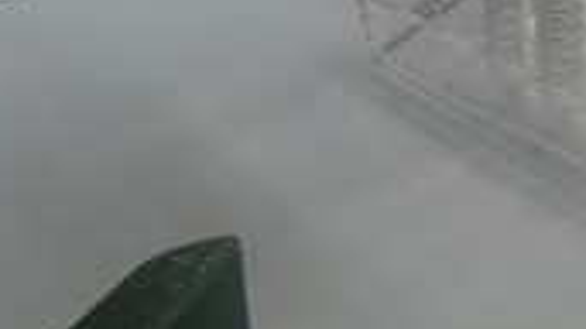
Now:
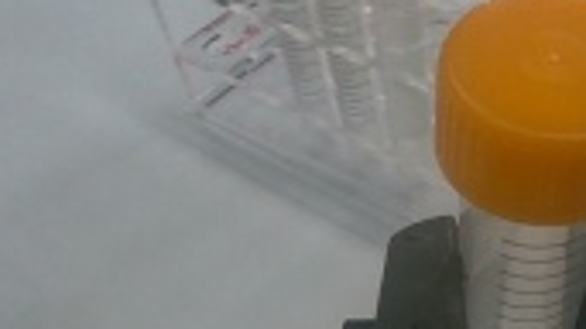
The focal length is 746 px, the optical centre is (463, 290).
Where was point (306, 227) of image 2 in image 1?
[487, 191]
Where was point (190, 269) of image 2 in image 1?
[357, 227]
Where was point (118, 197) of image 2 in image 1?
[286, 143]
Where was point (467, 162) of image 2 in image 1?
moved
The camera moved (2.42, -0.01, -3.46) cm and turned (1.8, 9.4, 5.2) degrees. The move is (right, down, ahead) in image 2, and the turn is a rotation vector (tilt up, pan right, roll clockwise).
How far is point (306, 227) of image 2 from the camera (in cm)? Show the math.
Same point in image 1: (487, 191)
Lens distortion: small
Without the rotation = (487, 191) rotated by (-1.8, -9.4, -5.2) degrees = (356, 218)
Shift in x = 356 - 306 = 50 px
Pixels from centre = 356 - 463 = -107 px
Depth = (focal length × move right - pixels from centre × move ahead) / shift = (746 × 2.42 - (-107) × (-3.46)) / 50 = (1805.32 - 370.22) / 50 = 1435.1 / 50 = 28.7 cm
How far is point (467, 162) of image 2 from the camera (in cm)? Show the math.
Same point in image 1: it moved, so can't triangulate
Estimated depth ≈ 6.1 cm
